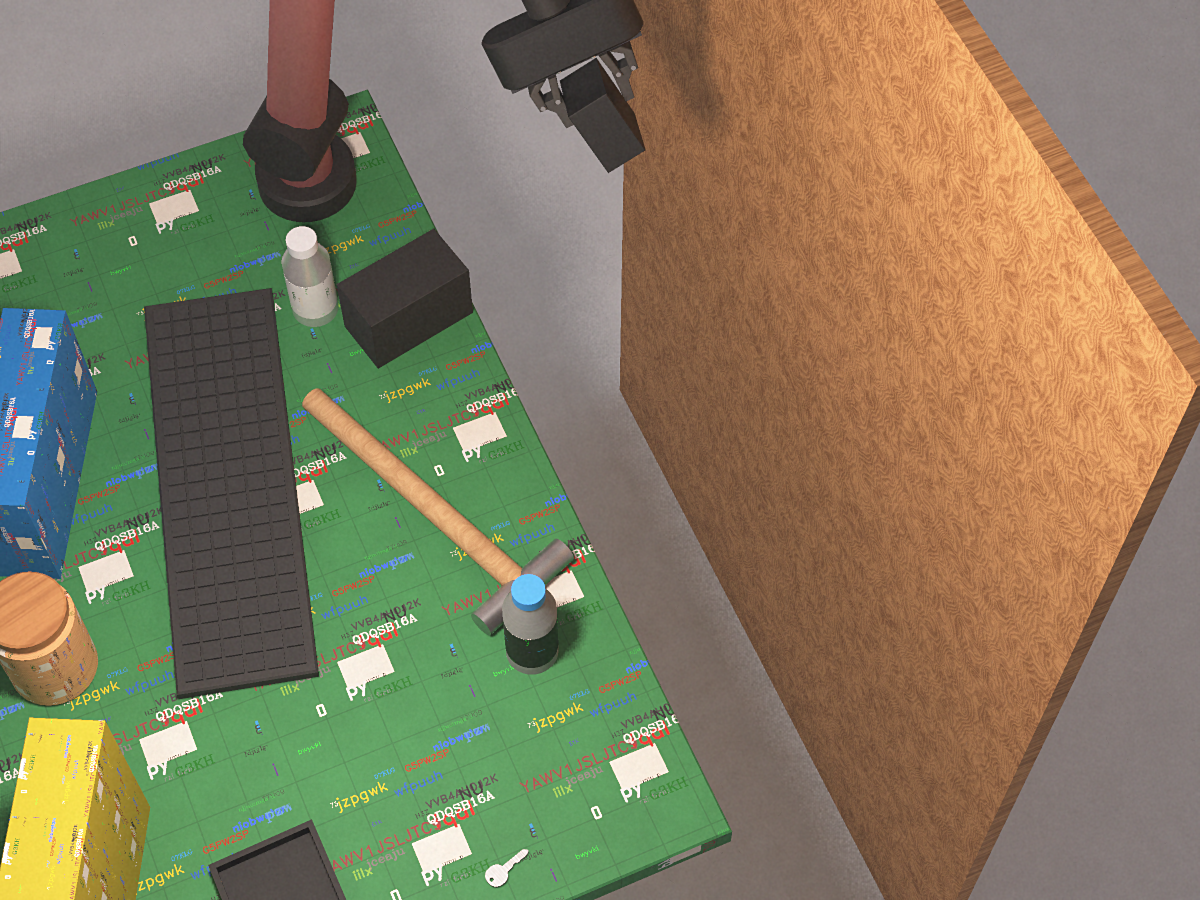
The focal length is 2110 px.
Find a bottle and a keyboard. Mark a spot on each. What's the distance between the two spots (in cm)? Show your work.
Bottle: pixel (530, 626), depth ≈ 187.1 cm
Keyboard: pixel (228, 496), depth ≈ 203.1 cm
Difference in the image plane ≈ 31.7 cm
Depth difference = 203.1 − 187.1 = 16.0 cm
Total distance = √(difference in the image plane² + depth difference²) = √(31.7² + 16.0²) = 35.5 cm
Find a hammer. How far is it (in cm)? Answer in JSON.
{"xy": [439, 511], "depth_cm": 201.1}
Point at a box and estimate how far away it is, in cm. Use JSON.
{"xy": [40, 437], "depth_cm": 191.6}
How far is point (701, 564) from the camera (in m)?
2.962
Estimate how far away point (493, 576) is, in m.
1.988
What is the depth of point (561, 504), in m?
2.043
